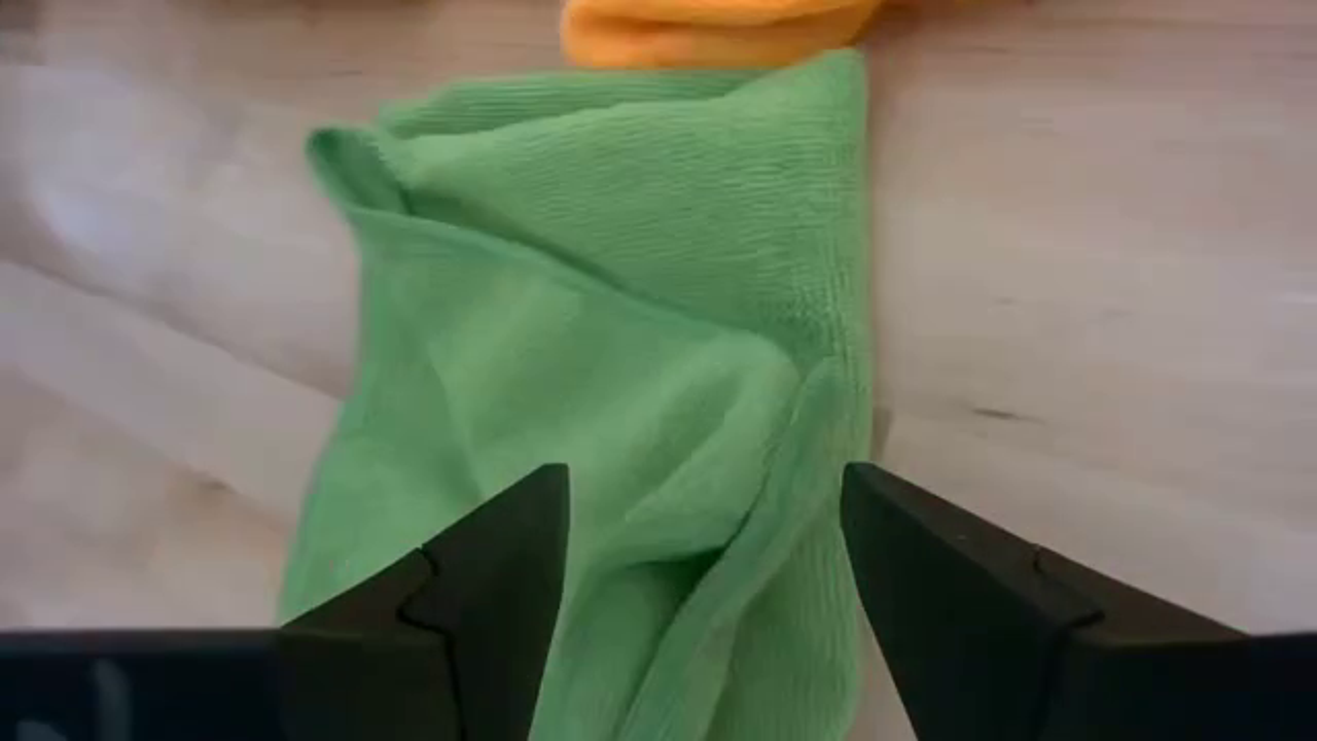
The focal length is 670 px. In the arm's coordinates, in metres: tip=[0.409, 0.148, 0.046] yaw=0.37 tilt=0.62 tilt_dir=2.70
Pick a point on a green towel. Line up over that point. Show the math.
Green towel: at (610, 225)
Going straight down, the gripper lands at: (790, 470)
Error right in the image ≈ -0.045 m
Error up in the image ≈ 0.061 m
Image right, in the arm's axes = (cos(yaw), sin(yaw)) = (cos(0.37), sin(0.37)) = (0.932, 0.362)
Image up, in the arm's axes = (-sin(yaw), cos(yaw)) = (-0.362, 0.932)
Move = error right · image right + error up · image up = -0.045 · (0.932, 0.362) + 0.061 · (-0.362, 0.932) = (-0.064, 0.041) m
New position = tip + move = (0.409, 0.148) + (-0.064, 0.041) = (0.345, 0.189) m
Length of the move = √((-0.064)² + 0.041²) = 0.076 m
Lined up to begin with (within 0.02 m)? 0.076 ≥ 0.02, so no
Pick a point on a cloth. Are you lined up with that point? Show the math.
Cloth: at (620, 31)
Going straight down, the gripper lands at: (790, 470)
Error right in the image ≈ -0.042 m
Error up in the image ≈ 0.113 m
Image right, in the arm's axes = (cos(yaw), sin(yaw)) = (cos(0.37), sin(0.37)) = (0.932, 0.362)
Image up, in the arm's axes = (-sin(yaw), cos(yaw)) = (-0.362, 0.932)
Move = error right · image right + error up · image up = -0.042 · (0.932, 0.362) + 0.113 · (-0.362, 0.932) = (-0.080, 0.090) m
New position = tip + move = (0.409, 0.148) + (-0.080, 0.090) = (0.329, 0.238) m
Length of the move = √((-0.080)² + 0.090²) = 0.120 m
Lined up (within 0.02 m)? 0.120 ≥ 0.02, so no
